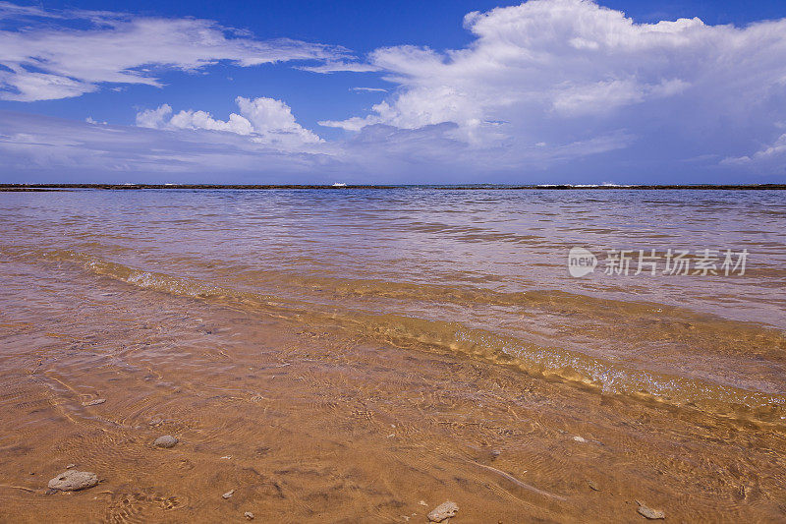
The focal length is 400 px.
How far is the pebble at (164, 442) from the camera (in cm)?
247.2
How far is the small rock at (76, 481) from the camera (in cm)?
210.2
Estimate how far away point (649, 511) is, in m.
2.02
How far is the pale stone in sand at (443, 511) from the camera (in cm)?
198.5
